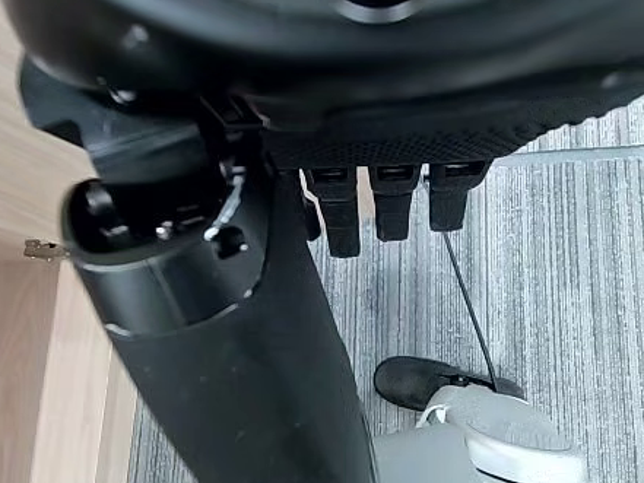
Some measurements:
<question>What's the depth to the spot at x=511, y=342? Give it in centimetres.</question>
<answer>53.6 cm</answer>
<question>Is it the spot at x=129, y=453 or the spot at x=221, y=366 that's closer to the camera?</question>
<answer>The spot at x=221, y=366</answer>
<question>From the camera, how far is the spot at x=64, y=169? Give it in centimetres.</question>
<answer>37.1 cm</answer>
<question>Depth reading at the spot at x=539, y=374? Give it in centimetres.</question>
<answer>52.1 cm</answer>
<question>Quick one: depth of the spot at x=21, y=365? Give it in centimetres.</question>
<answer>59.2 cm</answer>
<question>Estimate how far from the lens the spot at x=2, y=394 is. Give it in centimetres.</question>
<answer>58.9 cm</answer>
